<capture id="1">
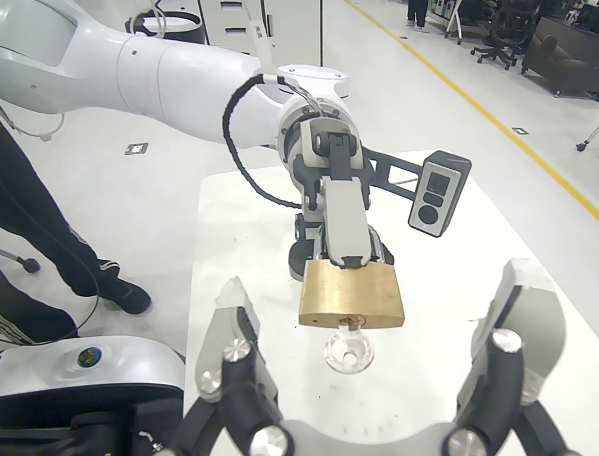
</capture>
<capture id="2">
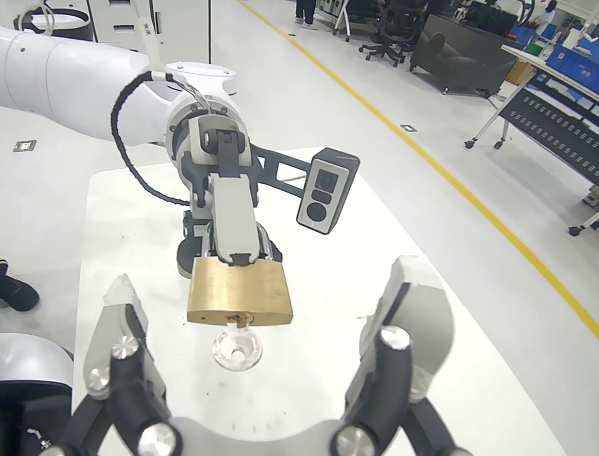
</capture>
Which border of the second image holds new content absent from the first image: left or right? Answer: right
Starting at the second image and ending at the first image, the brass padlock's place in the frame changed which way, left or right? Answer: right
